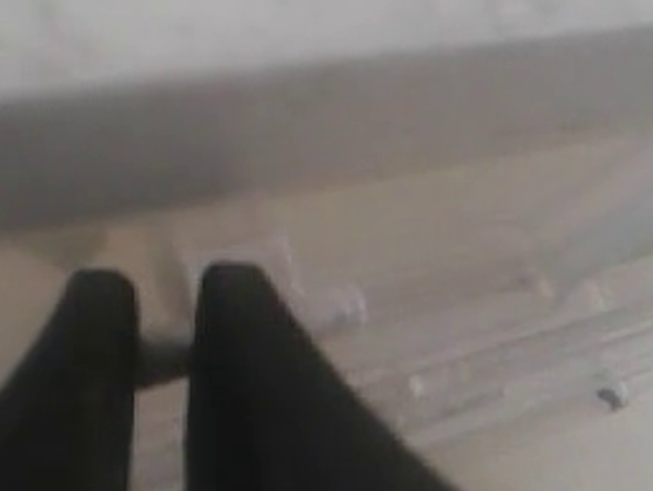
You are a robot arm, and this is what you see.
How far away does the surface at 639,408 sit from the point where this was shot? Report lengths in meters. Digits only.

0.417

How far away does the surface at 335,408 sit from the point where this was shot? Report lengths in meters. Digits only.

0.092

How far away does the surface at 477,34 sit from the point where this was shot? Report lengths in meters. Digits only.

0.081

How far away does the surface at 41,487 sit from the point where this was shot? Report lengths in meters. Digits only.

0.077

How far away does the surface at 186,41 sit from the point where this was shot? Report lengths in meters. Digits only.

0.069

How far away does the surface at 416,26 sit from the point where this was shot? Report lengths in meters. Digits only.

0.079

